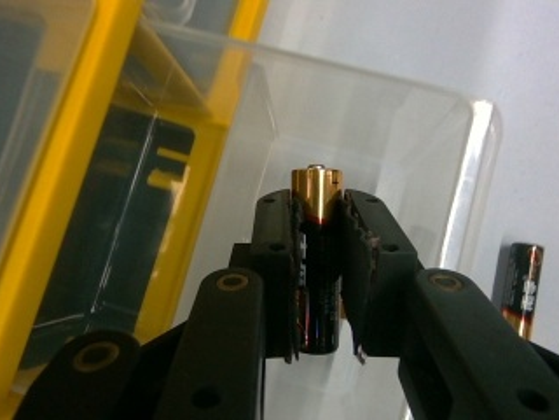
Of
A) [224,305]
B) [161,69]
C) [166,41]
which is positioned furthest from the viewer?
[161,69]

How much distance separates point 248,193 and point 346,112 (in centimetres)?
8.9

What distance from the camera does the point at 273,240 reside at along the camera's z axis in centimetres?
7.9

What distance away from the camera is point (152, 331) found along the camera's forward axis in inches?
7.52

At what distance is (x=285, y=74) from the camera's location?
12.3 cm

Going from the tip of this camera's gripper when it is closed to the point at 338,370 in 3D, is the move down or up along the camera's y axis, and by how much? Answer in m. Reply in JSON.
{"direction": "down", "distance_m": 0.076}

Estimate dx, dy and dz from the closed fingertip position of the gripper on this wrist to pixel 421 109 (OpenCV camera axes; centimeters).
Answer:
(3.5, -4.0, 0.7)

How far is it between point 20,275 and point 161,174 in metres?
0.108

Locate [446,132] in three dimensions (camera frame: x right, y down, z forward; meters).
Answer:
(0.056, -0.026, 0.127)

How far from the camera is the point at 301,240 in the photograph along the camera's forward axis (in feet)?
0.308

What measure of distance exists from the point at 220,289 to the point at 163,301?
0.449 ft

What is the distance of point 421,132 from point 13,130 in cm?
12.6

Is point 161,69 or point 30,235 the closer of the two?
point 30,235

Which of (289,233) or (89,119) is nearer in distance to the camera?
(289,233)

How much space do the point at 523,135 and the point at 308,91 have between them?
142 millimetres

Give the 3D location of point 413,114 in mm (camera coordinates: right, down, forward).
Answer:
(45, -32, 127)

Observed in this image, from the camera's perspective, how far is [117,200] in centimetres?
19.6

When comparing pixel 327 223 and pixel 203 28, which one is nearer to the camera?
pixel 327 223

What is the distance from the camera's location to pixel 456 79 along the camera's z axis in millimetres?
212

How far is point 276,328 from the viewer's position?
7.7cm

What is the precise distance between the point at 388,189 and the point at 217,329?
16.7cm

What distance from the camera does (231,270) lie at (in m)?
0.073

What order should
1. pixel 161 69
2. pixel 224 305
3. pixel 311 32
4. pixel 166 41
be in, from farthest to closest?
pixel 311 32 > pixel 161 69 > pixel 166 41 > pixel 224 305

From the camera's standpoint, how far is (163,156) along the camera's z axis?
201 millimetres

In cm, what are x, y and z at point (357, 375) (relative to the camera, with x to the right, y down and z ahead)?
(4.0, 8.5, 19.4)

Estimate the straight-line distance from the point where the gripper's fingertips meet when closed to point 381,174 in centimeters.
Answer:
11.0

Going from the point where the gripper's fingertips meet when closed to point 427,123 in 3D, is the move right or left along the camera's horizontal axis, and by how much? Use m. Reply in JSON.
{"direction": "right", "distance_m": 0.040}
